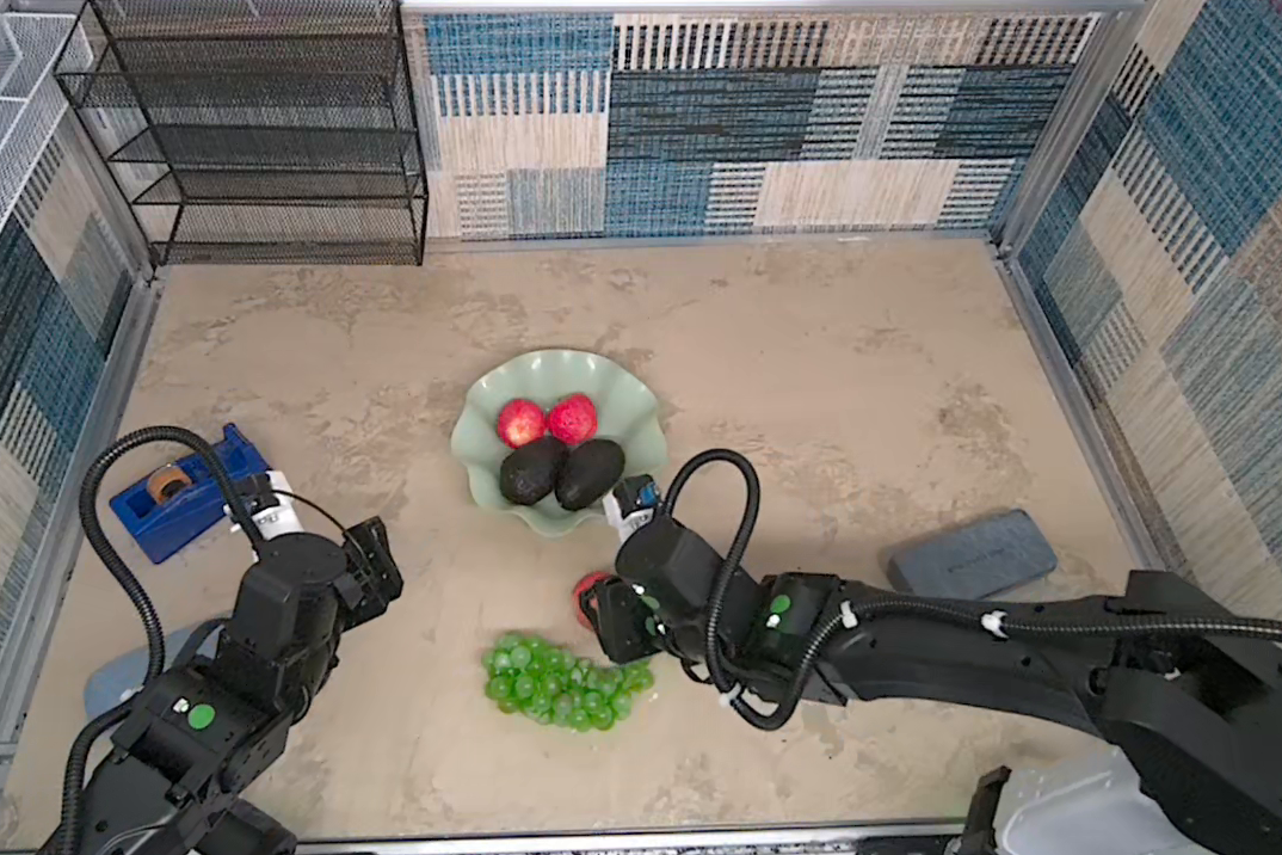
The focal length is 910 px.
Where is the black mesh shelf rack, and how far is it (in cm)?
(244, 128), 113.2 cm
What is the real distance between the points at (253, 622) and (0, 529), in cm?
52.4
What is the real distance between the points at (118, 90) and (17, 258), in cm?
21.7
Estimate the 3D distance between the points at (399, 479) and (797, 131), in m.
0.655
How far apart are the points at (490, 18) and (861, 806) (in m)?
0.872
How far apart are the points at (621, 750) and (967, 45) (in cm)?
86.2
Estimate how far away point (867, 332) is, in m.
1.132
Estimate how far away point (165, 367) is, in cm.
111.4
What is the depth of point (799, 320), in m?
1.157
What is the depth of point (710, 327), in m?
1.150
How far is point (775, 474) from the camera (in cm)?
100.7
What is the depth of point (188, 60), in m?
1.048
